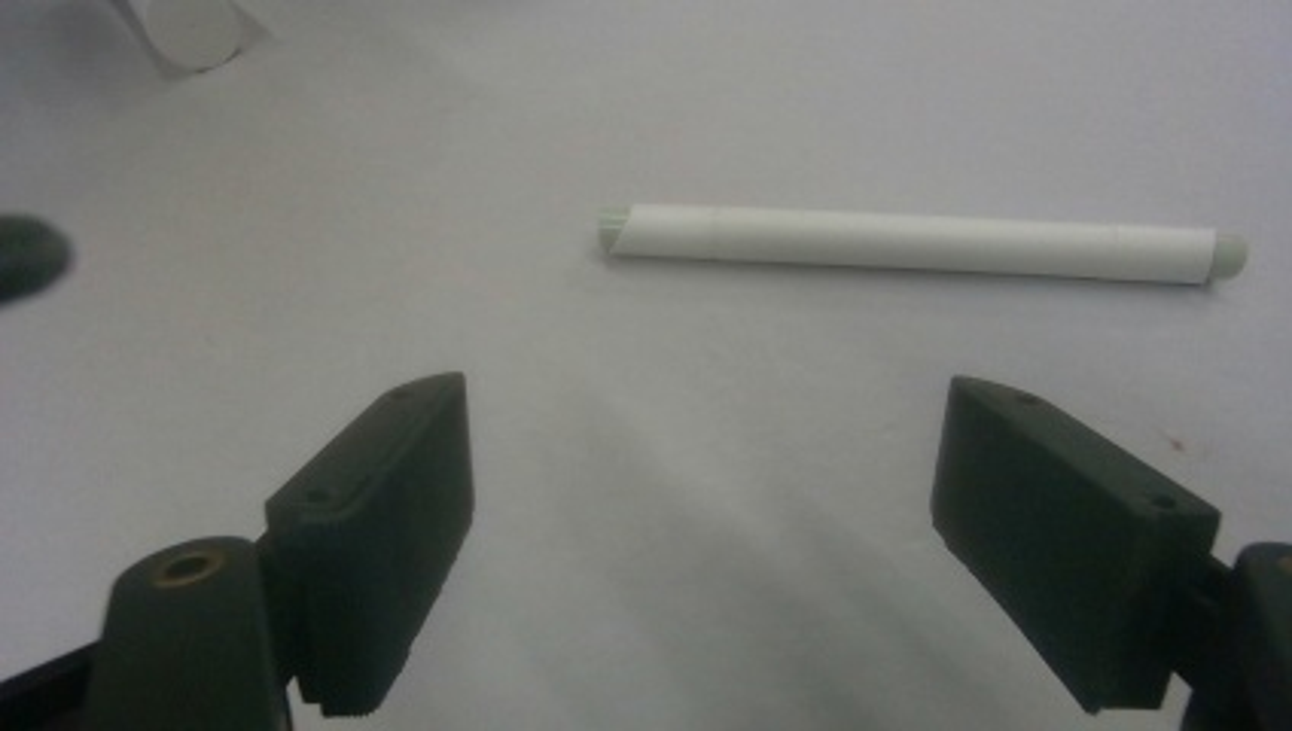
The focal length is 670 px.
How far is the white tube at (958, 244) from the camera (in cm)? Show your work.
Actual size ≈ 14.6 cm
Edge pixels: (601, 227), (1243, 258)
Apparent size = √((1243 − 601)² + (258 − 227)²) = 643 px
Depth = focal length × actual size / apparent size = 670 × 14.6 / 643 = 15.2 cm
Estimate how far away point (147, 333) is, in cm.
16.5
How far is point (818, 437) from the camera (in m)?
0.139
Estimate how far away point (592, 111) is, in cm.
20.0
